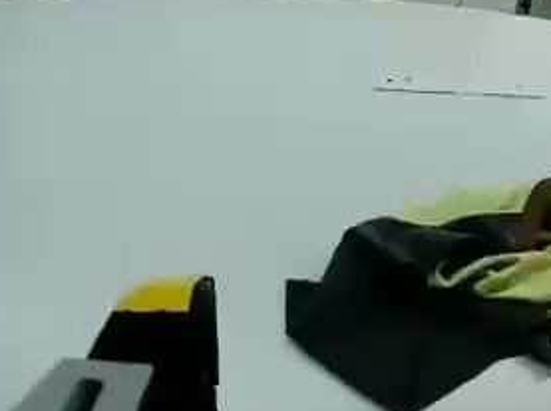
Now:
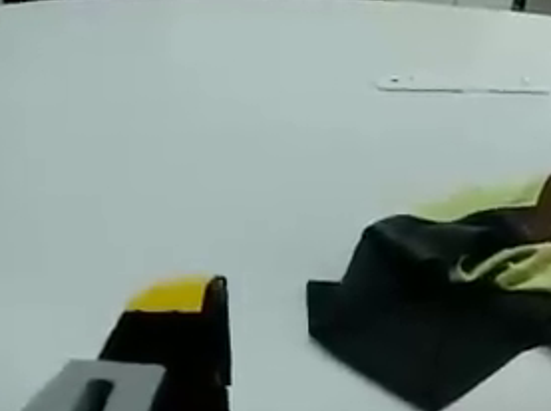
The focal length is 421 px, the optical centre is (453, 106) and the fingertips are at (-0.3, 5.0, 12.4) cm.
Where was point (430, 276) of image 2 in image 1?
[409, 281]
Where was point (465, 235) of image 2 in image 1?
[447, 241]
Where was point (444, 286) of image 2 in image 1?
[422, 291]
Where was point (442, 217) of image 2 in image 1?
[426, 221]
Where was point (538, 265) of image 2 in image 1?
[519, 273]
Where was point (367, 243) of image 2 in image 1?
[347, 244]
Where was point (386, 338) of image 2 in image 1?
[363, 341]
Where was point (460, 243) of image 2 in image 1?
[441, 248]
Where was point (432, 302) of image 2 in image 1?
[410, 307]
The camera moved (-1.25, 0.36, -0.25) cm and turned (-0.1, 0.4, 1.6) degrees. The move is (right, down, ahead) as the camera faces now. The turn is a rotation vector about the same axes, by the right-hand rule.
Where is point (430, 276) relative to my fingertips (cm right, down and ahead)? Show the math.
Match in image 1: (409, 281)
Lens distortion: significant, but it mostly cancels in the depth
With the camera's turn undone = (409, 281) rotated by (0.1, -0.4, -1.6) degrees = (411, 281)
Parallax in x = 411 - 430 = -19 px
Pixels from centre = 411 - 453 = -42 px
Depth = (focal length * move right - pixels from centre * move ahead) / parallax = (421 * (-1.25) - (-42) * (-0.25)) / (-19) = (-526.25 - 10.5) / (-19) = -536.75 / (-19) = 28.2 cm
Right of the camera ~ -1.6 cm
Down from the camera ~ 12.2 cm
From the fingertips = (right, down, depth) - fingertips = (-1.6, 12.2, 28.2) - (-0.3, 5.0, 12.4) = (-1.3, 7.2, 15.8) cm
Would closing now pinch that exact spot? no
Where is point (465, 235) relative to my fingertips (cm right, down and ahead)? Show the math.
Match in image 1: (447, 241)
Lens distortion: small
With the camera's turn undone = (447, 241) rotated by (0.1, -0.4, -1.6) degrees = (448, 240)
Parallax in x = 448 - 465 = -17 px
Pixels from centre = 448 - 453 = -5 px
Depth = (focal length * move right - pixels from centre * move ahead) / parallax = (421 * (-1.25) - (-5) * (-0.25)) / (-17) = (-526.25 - 1.25) / (-17) = -527.5 / (-17) = 31.0 cm
Right of the camera ~ 0.9 cm
Down from the camera ~ 9.9 cm
From the fingertips = (right, down, depth) - fingertips = (0.9, 9.9, 31.0) - (-0.3, 5.0, 12.4) = (1.2, 4.9, 18.6) cm
Would closing now pinch that exact spot? no
